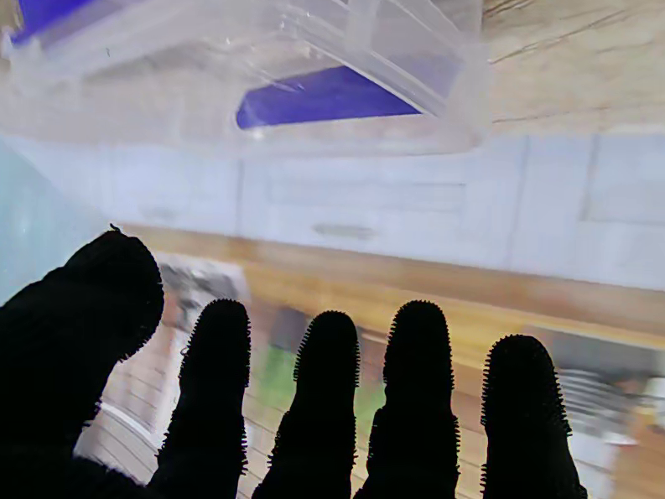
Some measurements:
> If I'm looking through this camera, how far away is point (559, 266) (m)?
0.400 m
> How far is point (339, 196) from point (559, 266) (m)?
0.239 m
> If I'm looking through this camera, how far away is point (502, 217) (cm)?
43.0 cm
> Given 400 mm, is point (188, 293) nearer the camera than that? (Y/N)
N
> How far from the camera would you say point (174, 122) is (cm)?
56.1 cm
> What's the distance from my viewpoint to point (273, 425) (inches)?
21.0 in
